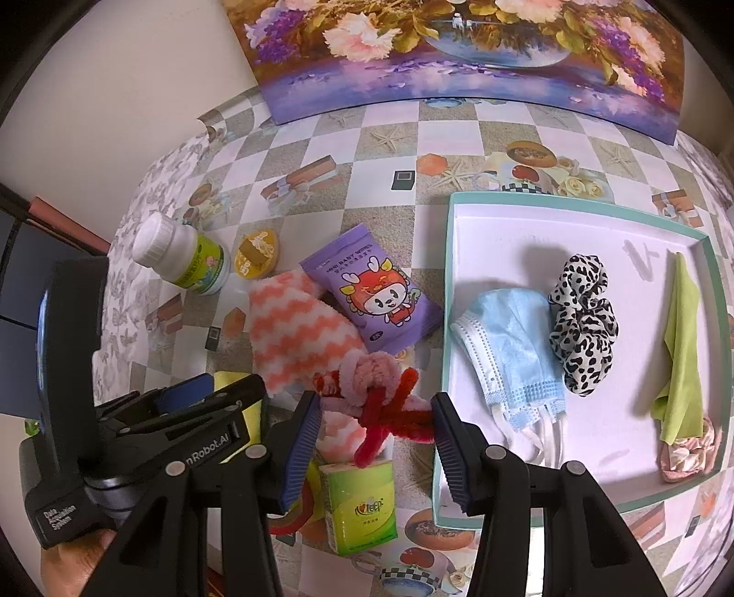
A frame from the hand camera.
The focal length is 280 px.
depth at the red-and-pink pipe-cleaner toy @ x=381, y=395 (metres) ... 0.111
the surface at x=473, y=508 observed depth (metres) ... 0.061
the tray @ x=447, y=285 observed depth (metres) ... 0.175
